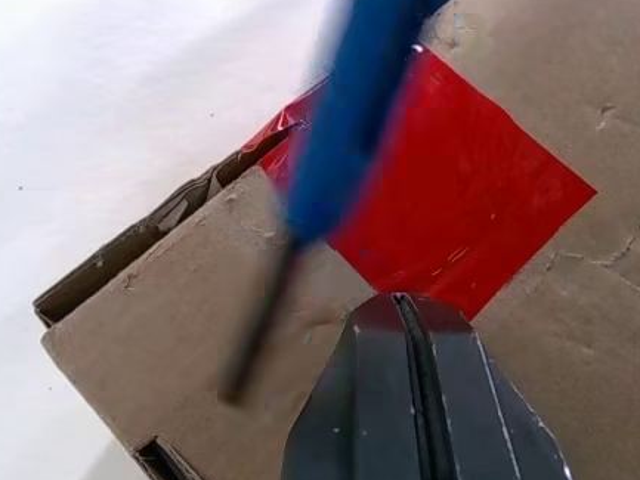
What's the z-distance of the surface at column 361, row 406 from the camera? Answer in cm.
6.3
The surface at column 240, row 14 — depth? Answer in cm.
19.4
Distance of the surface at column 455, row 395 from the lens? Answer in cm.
6.6
